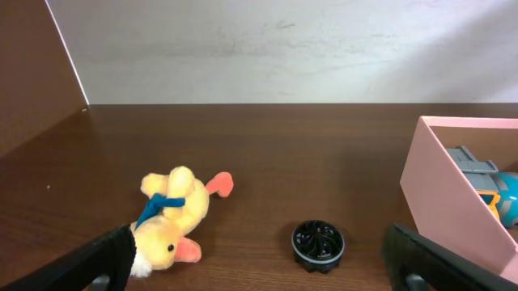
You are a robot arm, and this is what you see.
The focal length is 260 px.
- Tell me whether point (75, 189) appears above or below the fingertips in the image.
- Above
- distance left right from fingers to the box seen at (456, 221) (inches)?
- Right 6.5 inches
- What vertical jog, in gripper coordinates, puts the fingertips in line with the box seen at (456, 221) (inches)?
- Down 3.2 inches
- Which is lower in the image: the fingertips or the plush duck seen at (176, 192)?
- The fingertips
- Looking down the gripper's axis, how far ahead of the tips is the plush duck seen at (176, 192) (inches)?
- About 5.9 inches
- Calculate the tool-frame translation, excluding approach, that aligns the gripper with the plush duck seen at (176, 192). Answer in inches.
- Left 3.4 inches, down 3.6 inches
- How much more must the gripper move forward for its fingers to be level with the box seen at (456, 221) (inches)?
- About 3.9 inches
